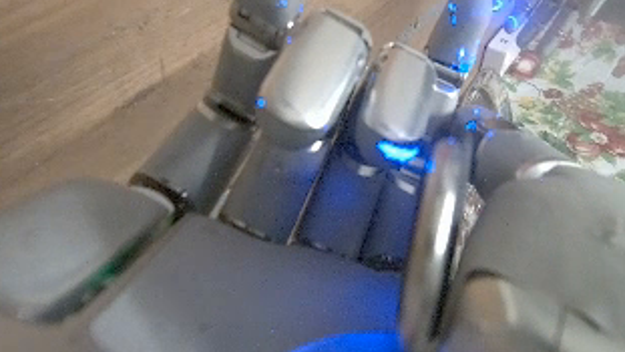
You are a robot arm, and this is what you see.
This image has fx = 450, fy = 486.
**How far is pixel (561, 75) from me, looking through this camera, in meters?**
0.893

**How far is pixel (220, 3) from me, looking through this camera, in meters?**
0.282

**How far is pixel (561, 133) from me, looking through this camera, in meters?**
0.773

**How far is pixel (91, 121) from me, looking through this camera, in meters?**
0.254

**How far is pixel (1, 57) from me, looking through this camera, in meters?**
0.207

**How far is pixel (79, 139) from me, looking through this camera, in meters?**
0.254

